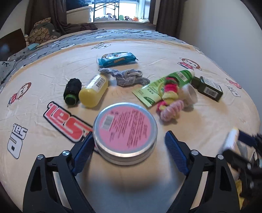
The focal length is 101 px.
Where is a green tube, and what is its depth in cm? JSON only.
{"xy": [153, 91], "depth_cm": 16.6}
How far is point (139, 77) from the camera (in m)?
0.182
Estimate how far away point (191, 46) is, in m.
0.482
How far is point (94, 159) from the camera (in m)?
0.093
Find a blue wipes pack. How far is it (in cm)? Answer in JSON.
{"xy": [117, 59], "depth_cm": 21.8}
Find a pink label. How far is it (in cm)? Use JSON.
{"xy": [125, 131], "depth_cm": 9.3}
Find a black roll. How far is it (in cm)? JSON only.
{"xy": [72, 91], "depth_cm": 12.9}
